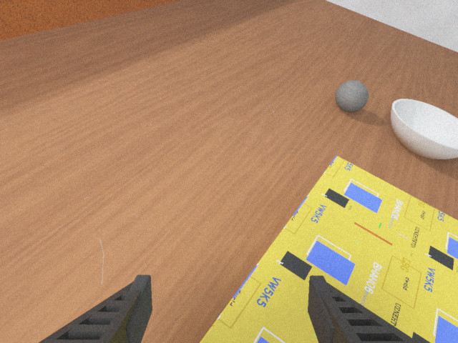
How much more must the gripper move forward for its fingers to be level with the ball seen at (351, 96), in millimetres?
341
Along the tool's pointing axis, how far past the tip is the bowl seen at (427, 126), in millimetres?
358
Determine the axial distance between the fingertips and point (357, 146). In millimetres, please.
296
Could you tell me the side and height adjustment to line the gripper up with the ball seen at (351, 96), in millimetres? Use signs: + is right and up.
(147, 61)
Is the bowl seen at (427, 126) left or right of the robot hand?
right
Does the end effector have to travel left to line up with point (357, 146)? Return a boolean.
false
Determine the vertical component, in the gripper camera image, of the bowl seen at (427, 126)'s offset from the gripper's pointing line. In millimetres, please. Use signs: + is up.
23
